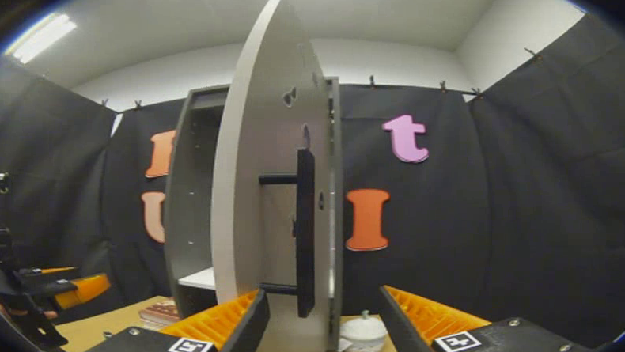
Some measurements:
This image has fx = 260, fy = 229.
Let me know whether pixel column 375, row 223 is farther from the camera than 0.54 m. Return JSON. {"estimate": true}
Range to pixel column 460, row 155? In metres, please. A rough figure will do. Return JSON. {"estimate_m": 0.98}
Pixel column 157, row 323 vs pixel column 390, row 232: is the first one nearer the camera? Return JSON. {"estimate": true}
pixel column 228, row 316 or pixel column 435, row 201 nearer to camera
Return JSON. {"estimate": "pixel column 228, row 316"}
